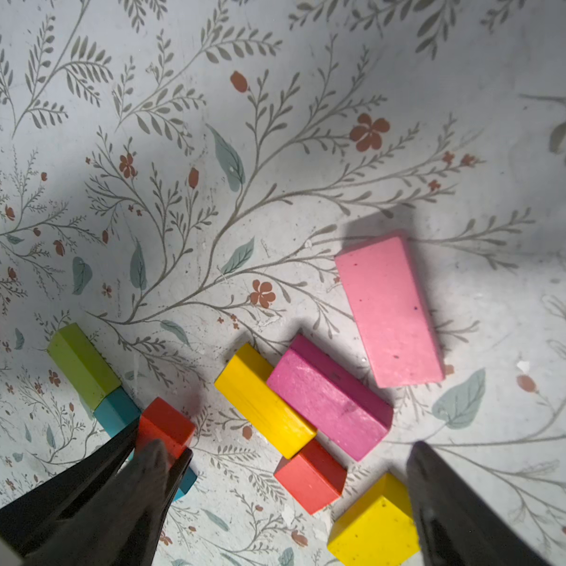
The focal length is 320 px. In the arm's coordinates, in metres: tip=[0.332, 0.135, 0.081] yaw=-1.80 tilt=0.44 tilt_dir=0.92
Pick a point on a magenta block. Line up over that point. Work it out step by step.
Magenta block: pixel (349, 413)
Spot straight below the gripper: (350, 344)
Offset right in the image ≈ 0.004 m
Offset up in the image ≈ -0.028 m
Image right, in the arm's axes = (cos(yaw), sin(yaw)) = (cos(-1.80), sin(-1.80)) = (-0.227, -0.974)
Image up, in the arm's axes = (-sin(yaw), cos(yaw)) = (0.974, -0.227)
Move = offset right × image right + offset up × image up = 0.004 × (-0.227, -0.974) + (-0.028) × (0.974, -0.227) = (-0.028, 0.002) m
Target = tip + move = (0.332, 0.135) + (-0.028, 0.002) = (0.304, 0.137) m
Distance to move = √((-0.028)² + 0.002²) = 0.028 m
Lined up already (within 0.02 m)? 0.028 ≥ 0.02, so no
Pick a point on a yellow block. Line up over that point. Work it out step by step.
Yellow block: pixel (242, 386)
Spot straight below the gripper: (350, 344)
Offset right in the image ≈ -0.057 m
Offset up in the image ≈ -0.031 m
Image right, in the arm's axes = (cos(yaw), sin(yaw)) = (cos(-1.80), sin(-1.80)) = (-0.227, -0.974)
Image up, in the arm's axes = (-sin(yaw), cos(yaw)) = (0.974, -0.227)
Move = offset right × image right + offset up × image up = -0.057 × (-0.227, -0.974) + (-0.031) × (0.974, -0.227) = (-0.017, 0.063) m
Target = tip + move = (0.332, 0.135) + (-0.017, 0.063) = (0.315, 0.198) m
Distance to move = √((-0.017)² + 0.063²) = 0.065 m
Lined up already (within 0.02 m)? 0.065 ≥ 0.02, so no
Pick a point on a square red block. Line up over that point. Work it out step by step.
Square red block: pixel (311, 474)
Spot straight below the gripper: (350, 344)
Offset right in the image ≈ -0.015 m
Offset up in the image ≈ -0.073 m
Image right, in the arm's axes = (cos(yaw), sin(yaw)) = (cos(-1.80), sin(-1.80)) = (-0.227, -0.974)
Image up, in the arm's axes = (-sin(yaw), cos(yaw)) = (0.974, -0.227)
Move = offset right × image right + offset up × image up = -0.015 × (-0.227, -0.974) + (-0.073) × (0.974, -0.227) = (-0.068, 0.031) m
Target = tip + move = (0.332, 0.135) + (-0.068, 0.031) = (0.264, 0.166) m
Distance to move = √((-0.068)² + 0.031²) = 0.075 m
Lined up already (within 0.02 m)? 0.075 ≥ 0.02, so no
